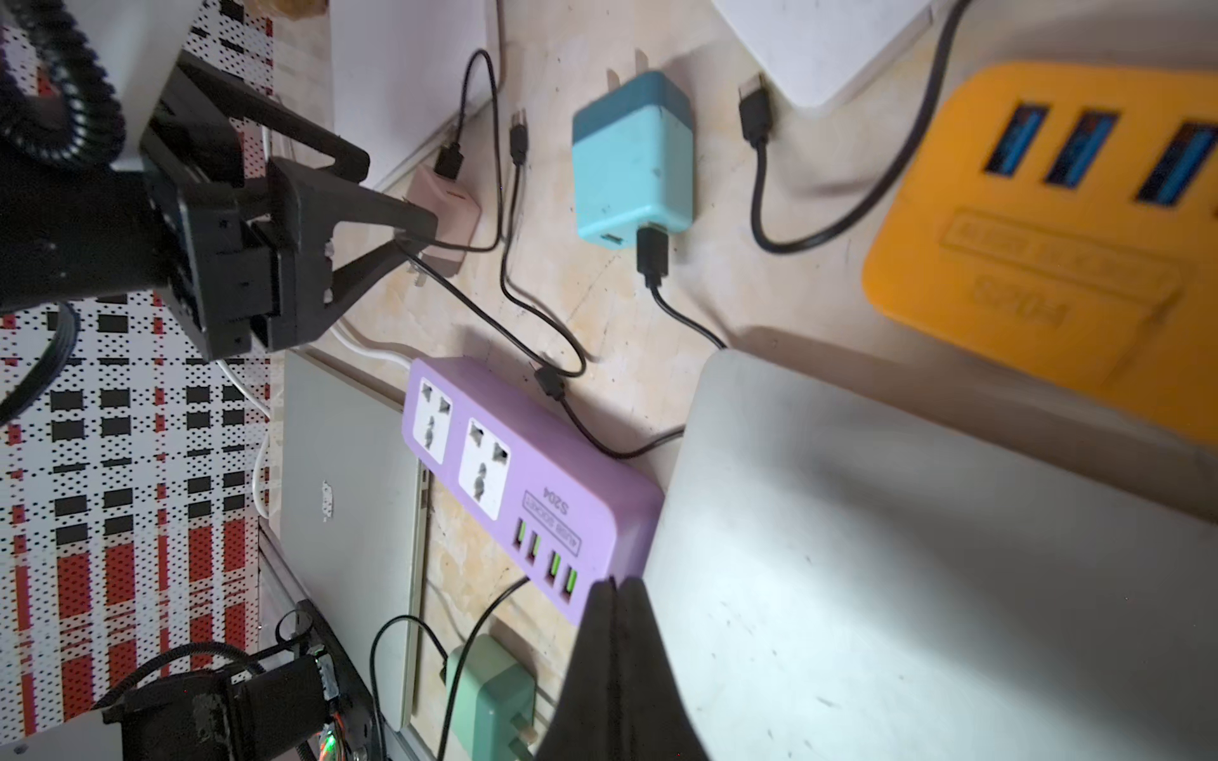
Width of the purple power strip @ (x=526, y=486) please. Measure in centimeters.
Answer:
Looks like 6.0 centimeters.
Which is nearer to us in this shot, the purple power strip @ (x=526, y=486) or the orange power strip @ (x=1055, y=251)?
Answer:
The orange power strip, by the look of it.
